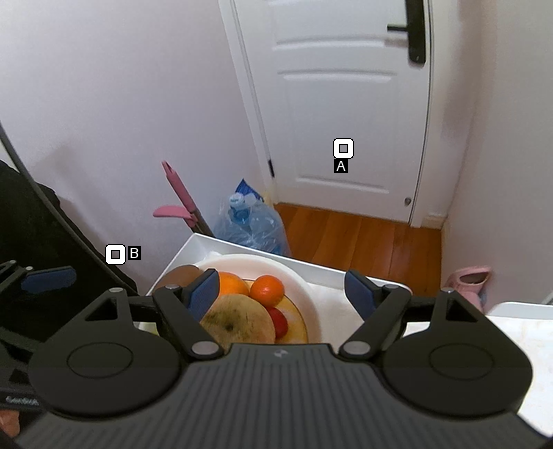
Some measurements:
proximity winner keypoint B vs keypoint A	keypoint B
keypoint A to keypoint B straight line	1016 mm
